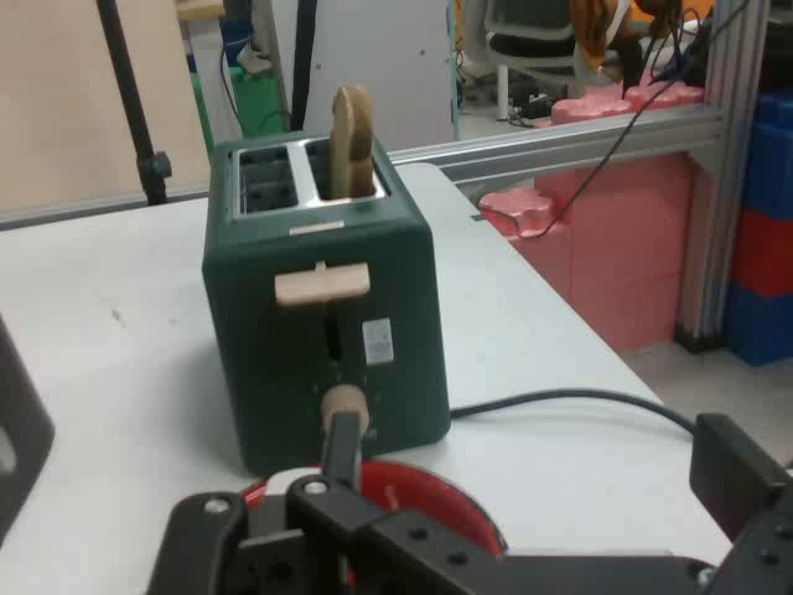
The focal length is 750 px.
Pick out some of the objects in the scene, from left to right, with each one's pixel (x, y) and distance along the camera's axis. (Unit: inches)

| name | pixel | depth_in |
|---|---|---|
| green toaster | [310, 294] | 15.3 |
| bread slice | [352, 134] | 17.5 |
| red plate | [392, 486] | 15.6 |
| pink plastic stool | [519, 215] | 51.8 |
| gray office chair | [537, 39] | 72.7 |
| blue plastic crate | [758, 329] | 56.0 |
| red plastic crate | [762, 264] | 53.9 |

